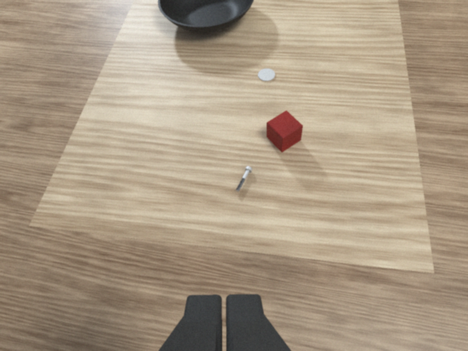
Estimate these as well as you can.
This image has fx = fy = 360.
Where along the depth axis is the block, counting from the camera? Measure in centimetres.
38.1cm

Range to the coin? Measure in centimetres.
46.0cm

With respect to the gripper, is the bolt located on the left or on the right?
right

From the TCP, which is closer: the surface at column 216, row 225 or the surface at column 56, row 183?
the surface at column 216, row 225

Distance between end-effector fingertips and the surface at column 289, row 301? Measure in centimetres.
23.4cm

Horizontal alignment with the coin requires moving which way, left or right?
right

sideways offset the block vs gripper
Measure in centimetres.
right: 6.5cm

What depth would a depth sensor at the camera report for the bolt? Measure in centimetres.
38.1cm

